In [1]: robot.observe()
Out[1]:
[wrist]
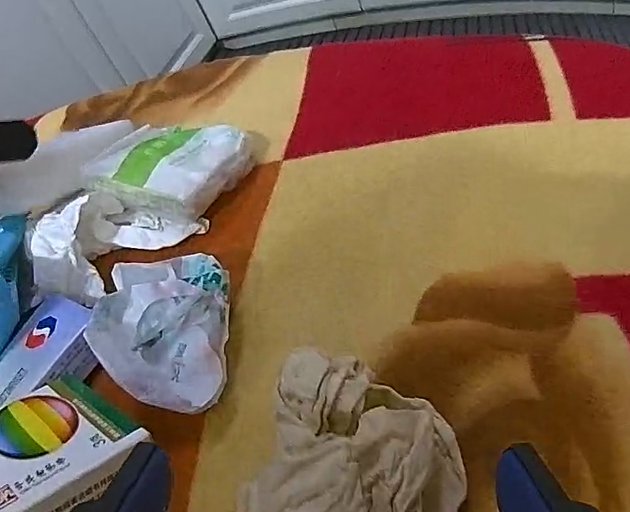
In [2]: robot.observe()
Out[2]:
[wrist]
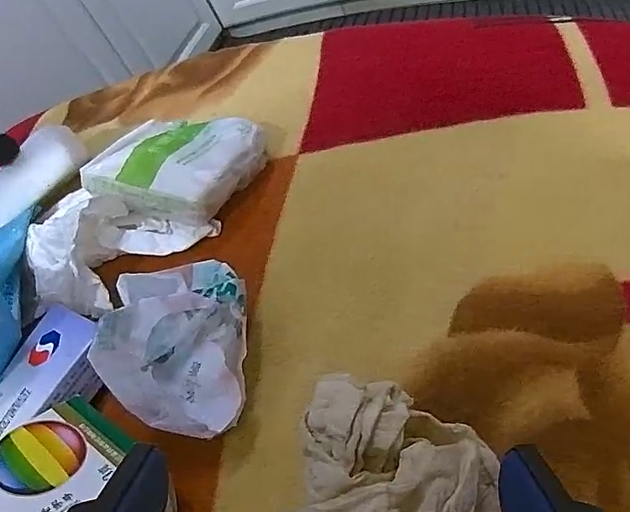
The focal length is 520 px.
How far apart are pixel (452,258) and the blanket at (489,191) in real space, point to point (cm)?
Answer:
3.2 cm.
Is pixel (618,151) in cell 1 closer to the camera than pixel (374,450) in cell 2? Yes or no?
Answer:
No.
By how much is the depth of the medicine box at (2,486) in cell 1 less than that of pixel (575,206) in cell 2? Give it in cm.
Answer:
4.2 cm.
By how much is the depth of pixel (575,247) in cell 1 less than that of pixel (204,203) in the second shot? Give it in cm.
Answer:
3.7 cm.
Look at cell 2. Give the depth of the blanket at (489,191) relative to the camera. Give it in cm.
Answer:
18.1 cm.
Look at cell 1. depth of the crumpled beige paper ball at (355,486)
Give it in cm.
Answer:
10.6 cm.
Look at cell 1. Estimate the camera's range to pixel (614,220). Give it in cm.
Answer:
17.0 cm.
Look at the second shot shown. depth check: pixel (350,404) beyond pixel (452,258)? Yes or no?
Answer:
No.
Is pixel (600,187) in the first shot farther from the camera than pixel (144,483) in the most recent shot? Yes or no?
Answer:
Yes.
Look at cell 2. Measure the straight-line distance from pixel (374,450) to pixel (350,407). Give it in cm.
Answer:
1.1 cm.
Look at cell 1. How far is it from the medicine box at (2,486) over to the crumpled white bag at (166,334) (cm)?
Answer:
7.7 cm.
